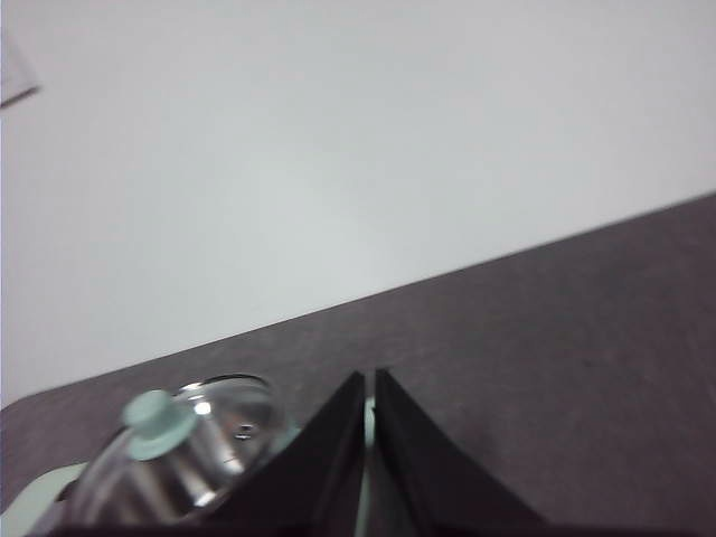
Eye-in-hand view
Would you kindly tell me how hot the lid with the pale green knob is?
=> I'm sorry, but I can't tell the lid's temperature from a photo.
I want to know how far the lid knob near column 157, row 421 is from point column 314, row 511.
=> roughly 30.1 centimeters
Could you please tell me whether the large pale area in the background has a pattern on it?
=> No, it looks plain and white, with no visible pattern.
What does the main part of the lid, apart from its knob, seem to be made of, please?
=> Shiny, silvery metal.
